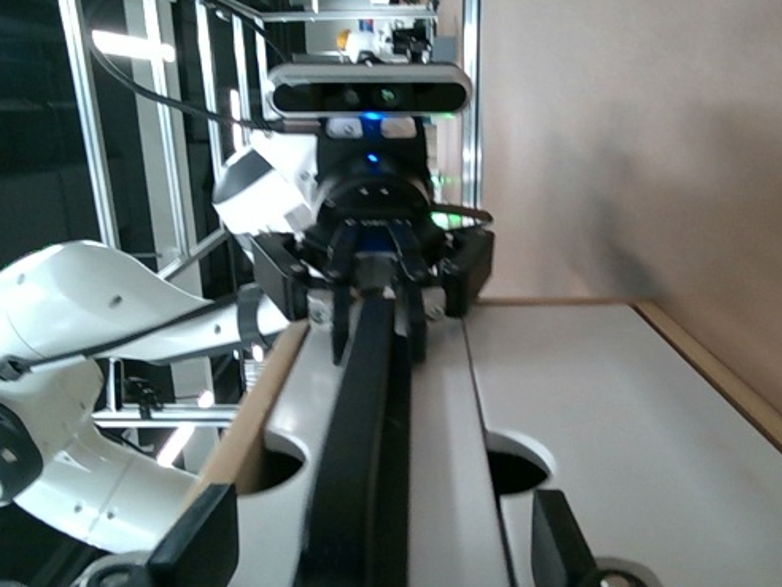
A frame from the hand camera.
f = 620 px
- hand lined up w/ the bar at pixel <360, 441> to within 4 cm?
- yes
